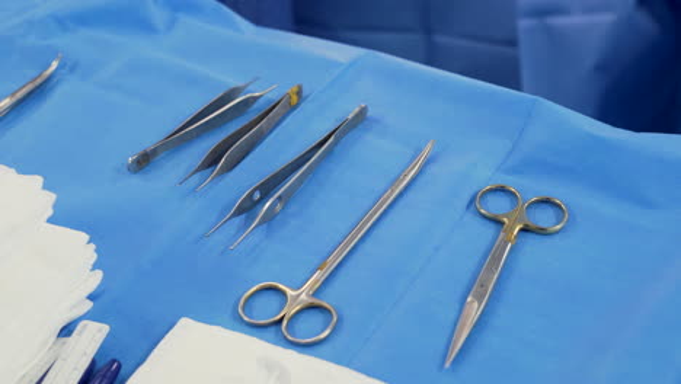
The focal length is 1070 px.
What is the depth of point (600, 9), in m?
0.951
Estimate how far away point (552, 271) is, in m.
0.654
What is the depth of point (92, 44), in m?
0.911
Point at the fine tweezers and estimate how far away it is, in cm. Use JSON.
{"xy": [291, 175], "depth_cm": 74.1}
